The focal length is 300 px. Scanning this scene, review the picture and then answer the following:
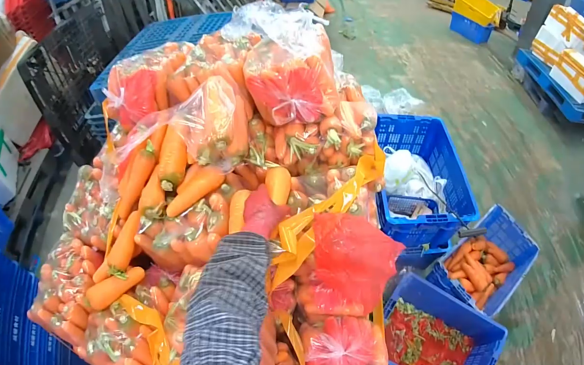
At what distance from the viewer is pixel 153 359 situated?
1.682 feet

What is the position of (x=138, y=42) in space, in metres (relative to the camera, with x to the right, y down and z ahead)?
(-1.286, -1.141, 1.996)

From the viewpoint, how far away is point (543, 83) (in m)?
2.36

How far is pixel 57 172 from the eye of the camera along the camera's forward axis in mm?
2268

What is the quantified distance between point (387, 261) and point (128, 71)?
3.058 ft

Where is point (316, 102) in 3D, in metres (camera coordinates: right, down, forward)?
(0.064, -0.225, 0.805)

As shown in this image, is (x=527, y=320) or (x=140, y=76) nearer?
(x=140, y=76)

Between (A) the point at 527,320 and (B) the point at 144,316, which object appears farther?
(A) the point at 527,320

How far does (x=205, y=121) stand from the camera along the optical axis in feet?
2.13

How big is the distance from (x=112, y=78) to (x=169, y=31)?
162.0 centimetres

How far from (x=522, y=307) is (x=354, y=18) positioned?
415.3 cm

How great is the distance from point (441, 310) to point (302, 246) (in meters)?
1.01

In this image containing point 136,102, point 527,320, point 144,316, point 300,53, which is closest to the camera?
point 144,316

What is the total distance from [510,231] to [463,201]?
0.55 meters

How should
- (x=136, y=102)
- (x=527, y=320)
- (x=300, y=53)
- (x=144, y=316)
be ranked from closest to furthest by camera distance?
(x=144, y=316) → (x=300, y=53) → (x=136, y=102) → (x=527, y=320)

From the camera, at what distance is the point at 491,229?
145.2 cm

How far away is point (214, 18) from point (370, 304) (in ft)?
7.79

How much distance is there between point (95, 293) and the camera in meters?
0.61

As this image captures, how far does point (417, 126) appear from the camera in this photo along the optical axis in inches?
54.29

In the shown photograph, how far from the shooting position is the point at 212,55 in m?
0.89

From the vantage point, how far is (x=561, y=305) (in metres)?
1.23

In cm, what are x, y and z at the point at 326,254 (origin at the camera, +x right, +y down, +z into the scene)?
(7.5, 15.9, 64.0)

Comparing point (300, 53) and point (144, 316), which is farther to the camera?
point (300, 53)
